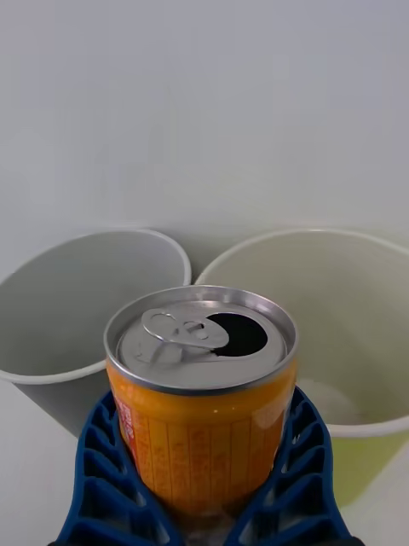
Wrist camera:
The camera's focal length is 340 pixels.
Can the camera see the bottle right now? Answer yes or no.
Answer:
no
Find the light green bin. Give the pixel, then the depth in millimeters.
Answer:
(341, 324), 368 millimetres
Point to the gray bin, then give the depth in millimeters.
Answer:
(77, 316), 412 millimetres
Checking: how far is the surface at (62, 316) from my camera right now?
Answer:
399 millimetres
